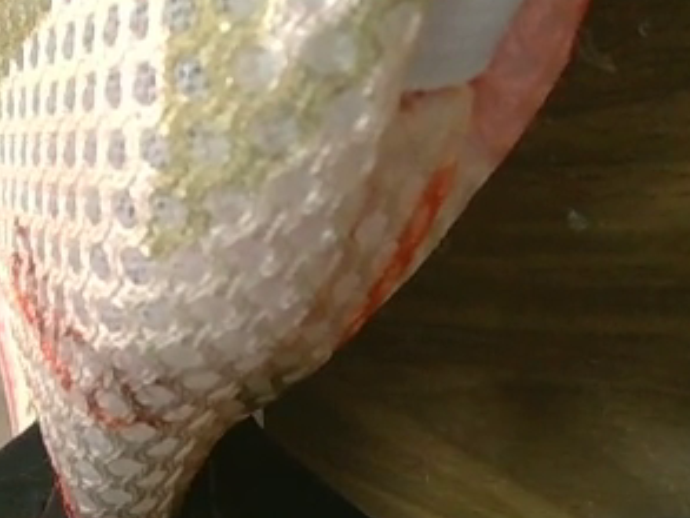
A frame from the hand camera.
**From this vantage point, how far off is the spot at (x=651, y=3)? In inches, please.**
5.1 in

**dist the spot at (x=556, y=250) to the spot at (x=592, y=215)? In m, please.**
0.009 m

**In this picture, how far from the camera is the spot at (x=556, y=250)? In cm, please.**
15.2 cm

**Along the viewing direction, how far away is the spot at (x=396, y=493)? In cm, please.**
20.1 cm

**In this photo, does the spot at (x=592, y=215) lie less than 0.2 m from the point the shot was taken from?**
Yes

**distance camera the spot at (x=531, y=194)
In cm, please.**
15.4 cm

